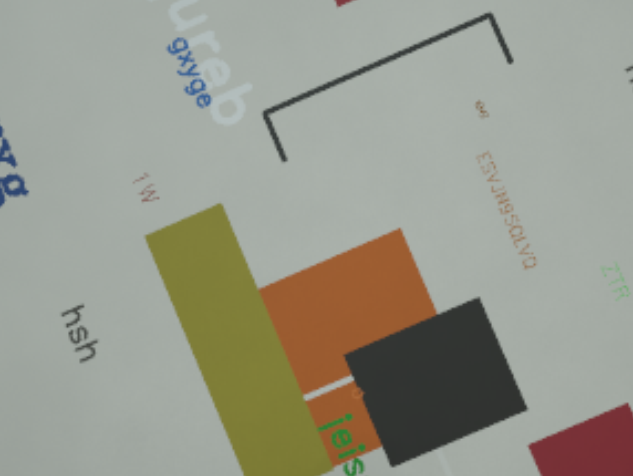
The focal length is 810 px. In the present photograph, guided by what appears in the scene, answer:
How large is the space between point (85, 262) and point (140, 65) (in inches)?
2.85

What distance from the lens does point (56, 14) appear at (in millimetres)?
301

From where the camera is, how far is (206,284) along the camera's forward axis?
286 millimetres

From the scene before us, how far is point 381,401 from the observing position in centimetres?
27.5

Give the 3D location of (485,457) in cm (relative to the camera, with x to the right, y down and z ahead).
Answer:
(5.8, 7.5, 27.0)

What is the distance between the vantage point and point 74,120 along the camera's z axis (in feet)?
0.975

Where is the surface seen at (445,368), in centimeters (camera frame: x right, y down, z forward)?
(4.5, 4.5, 27.4)

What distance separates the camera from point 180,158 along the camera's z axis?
0.956 feet

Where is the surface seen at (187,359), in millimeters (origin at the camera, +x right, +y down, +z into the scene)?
(-45, 43, 285)

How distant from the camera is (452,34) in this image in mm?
284

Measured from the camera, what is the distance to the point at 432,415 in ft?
0.896

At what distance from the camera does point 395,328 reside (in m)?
0.277

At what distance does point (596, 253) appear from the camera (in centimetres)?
27.1
